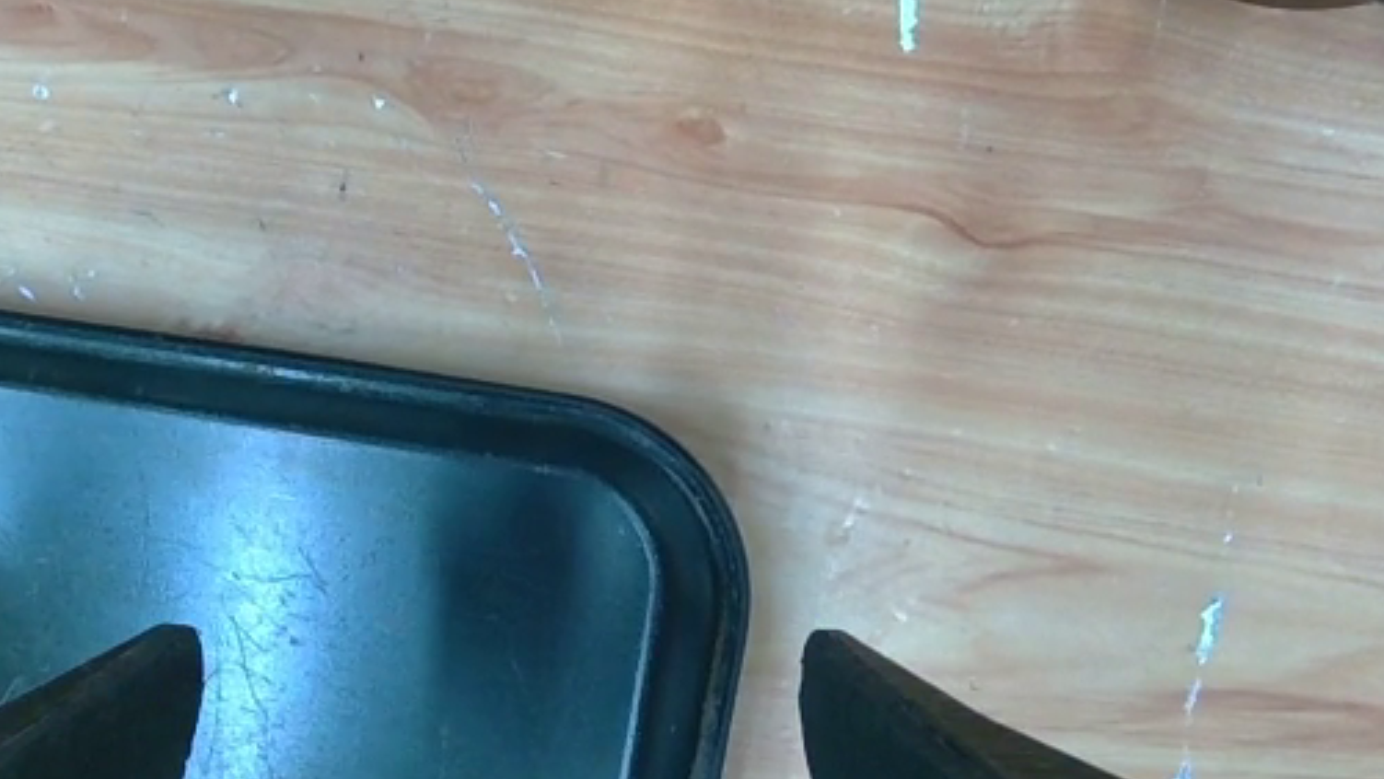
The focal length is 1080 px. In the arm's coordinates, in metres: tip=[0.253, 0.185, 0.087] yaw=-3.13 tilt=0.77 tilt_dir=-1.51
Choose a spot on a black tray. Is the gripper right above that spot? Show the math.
Black tray: pixel (459, 595)
Where the gripper would land: (528, 578)
Error right in the image ≈ -0.014 m
Error up in the image ≈ -0.004 m
Image right, in the arm's axes = (cos(yaw), sin(yaw)) = (cos(-3.13), sin(-3.13)) = (-1.000, -0.012)
Image up, in the arm's axes = (-sin(yaw), cos(yaw)) = (0.012, -1.000)
Move = error right × image right + error up × image up = -0.014 × (-1.000, -0.012) + (-0.004) × (0.012, -1.000) = (0.014, 0.004) m
New position = tip + move = (0.253, 0.185) + (0.014, 0.004) = (0.267, 0.189) m
Distance to move = √(0.014² + 0.004²) = 0.015 m
Lined up (within 0.02 m)? 0.015 < 0.02, so yes
